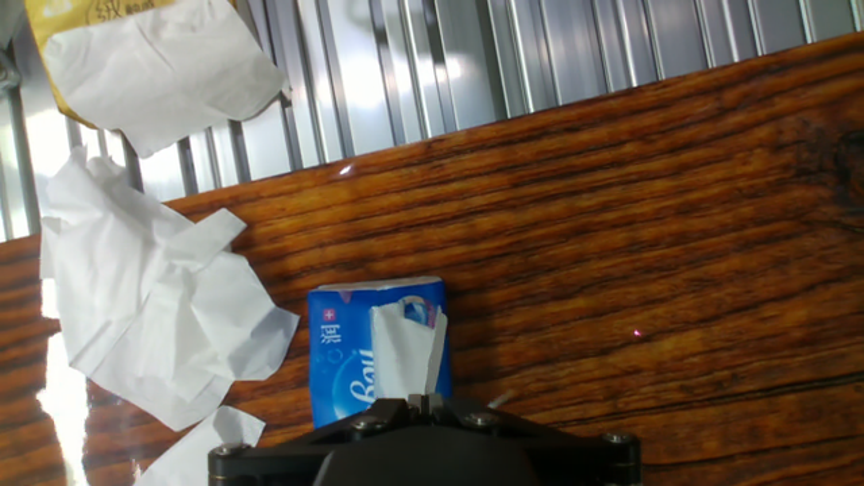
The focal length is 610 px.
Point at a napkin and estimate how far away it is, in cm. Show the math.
Pixel: (159, 72)
Edges: (70, 107), (252, 37)
Span in pixels = sqrt((252 - 70)^2 + (107 - 37)^2) = 195 px
Real span ≈ 12.8 cm
Depth = focal length * real span / span in pixels = 610 * 12.8 / 195 = 40.0 cm
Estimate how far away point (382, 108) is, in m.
0.459
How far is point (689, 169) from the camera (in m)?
0.458
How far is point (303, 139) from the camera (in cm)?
45.8
